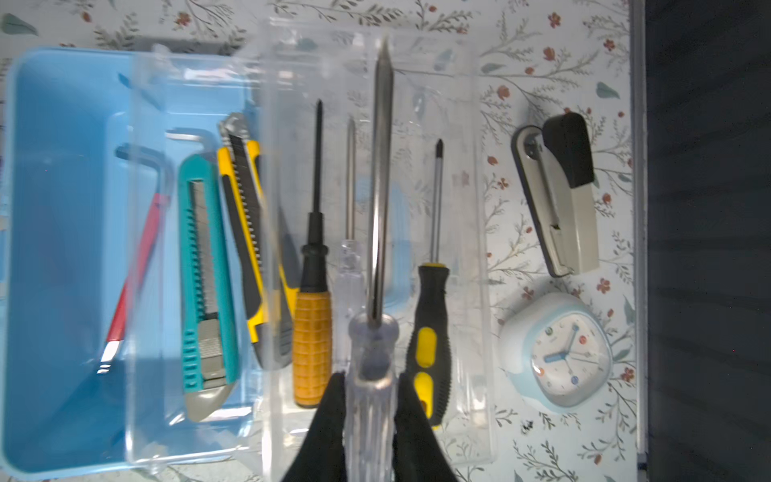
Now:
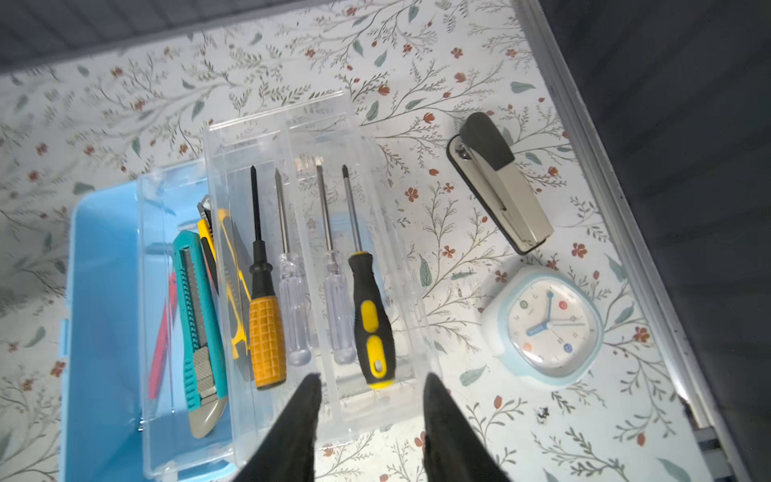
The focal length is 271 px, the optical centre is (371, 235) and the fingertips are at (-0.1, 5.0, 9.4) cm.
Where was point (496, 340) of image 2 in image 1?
[514, 359]
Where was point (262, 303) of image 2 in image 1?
[317, 301]
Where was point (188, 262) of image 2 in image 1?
[198, 201]
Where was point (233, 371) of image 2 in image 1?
[250, 356]
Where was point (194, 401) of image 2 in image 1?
[195, 381]
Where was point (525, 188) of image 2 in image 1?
[591, 217]
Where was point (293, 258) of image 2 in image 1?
[356, 246]
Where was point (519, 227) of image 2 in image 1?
[566, 251]
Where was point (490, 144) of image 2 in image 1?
[578, 157]
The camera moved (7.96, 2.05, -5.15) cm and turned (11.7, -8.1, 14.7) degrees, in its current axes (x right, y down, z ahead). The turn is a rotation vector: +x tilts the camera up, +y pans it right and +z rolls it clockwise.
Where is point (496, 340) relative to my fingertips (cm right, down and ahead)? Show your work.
In image 1: (514, 359)
Lens distortion: small
Without the rotation = (514, 359) rotated by (-11.7, 8.1, -14.7) degrees = (631, 394)
Disparity in x = 631 - 496 = 135 px
Pixels from centre = 631 - 371 = 260 px
Depth = (focal length * move right - pixels from centre * move ahead) / disparity = (271 * 7.96 - 260 * (-5.15)) / 135 = (2157.16 - (-1339)) / 135 = 3496.16 / 135 = 25.9 cm
Right of the camera: about 11.9 cm
Down from the camera: about 9.5 cm
Offset = (right, down, depth) - fingertips = (11.9, 9.5, 25.9) - (-0.1, 5.0, 9.4) = (12.0, 4.5, 16.5) cm
Between the fingers? no
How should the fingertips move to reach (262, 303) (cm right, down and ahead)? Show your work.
In image 1: (317, 301)
Lens distortion: small
Without the rotation = (317, 301) rotated by (-11.7, 8.1, -14.7) degrees = (380, 369)
Disparity in x = 380 - 262 = 118 px
Pixels from centre = 380 - 371 = 9 px
Depth = (focal length * move right - pixels from centre * move ahead) / disparity = (271 * 7.96 - 9 * (-5.15)) / 118 = (2157.16 - (-46.35)) / 118 = 2203.51 / 118 = 18.7 cm
Right of the camera: about -7.5 cm
Down from the camera: about 4.4 cm
Offset = (right, down, depth) - fingertips = (-7.5, 4.4, 18.7) - (-0.1, 5.0, 9.4) = (-7.4, -0.6, 9.3) cm
Between the fingers? no
